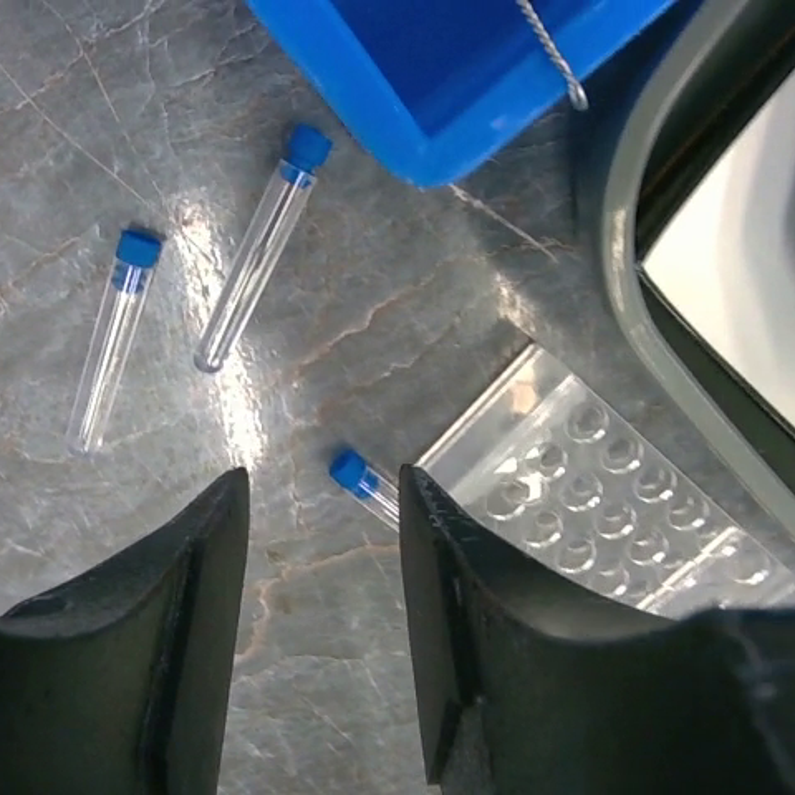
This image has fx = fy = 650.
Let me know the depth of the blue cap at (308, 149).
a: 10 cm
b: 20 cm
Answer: b
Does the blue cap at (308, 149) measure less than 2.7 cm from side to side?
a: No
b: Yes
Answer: b
